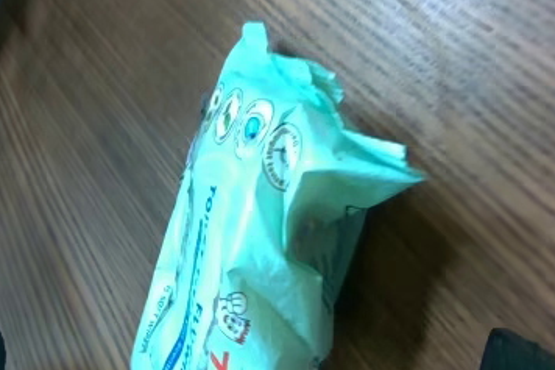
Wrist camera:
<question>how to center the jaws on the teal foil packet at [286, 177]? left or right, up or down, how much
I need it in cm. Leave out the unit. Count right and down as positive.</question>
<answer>(+0.9, -2.7)</answer>
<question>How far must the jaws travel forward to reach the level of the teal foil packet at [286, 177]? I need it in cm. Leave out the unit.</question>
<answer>1.9</answer>
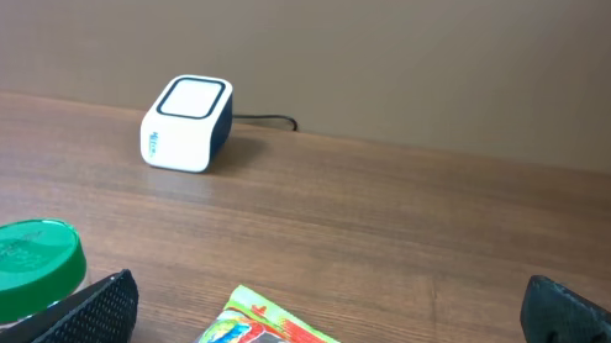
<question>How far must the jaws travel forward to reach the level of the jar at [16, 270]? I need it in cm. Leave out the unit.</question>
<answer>10.1</answer>
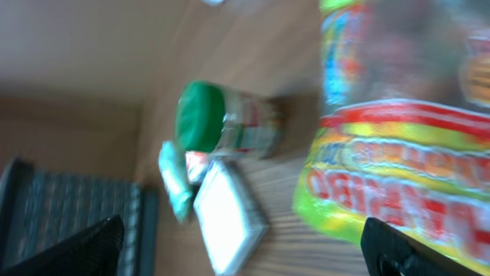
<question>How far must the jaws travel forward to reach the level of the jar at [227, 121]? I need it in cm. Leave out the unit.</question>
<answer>12.0</answer>
